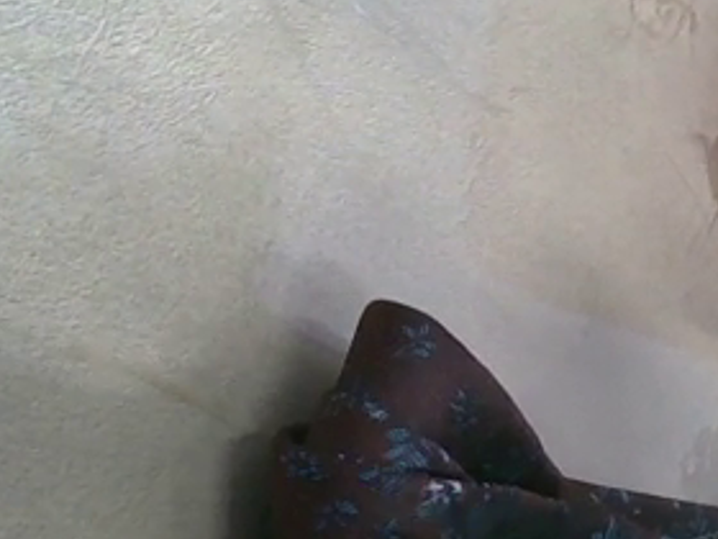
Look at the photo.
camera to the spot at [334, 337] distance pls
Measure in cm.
16.5

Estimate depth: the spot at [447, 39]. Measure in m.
0.183

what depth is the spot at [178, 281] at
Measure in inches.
5.6

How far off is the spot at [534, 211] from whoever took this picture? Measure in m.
0.205

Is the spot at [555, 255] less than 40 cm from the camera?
Yes

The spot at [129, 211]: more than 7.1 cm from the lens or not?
Yes

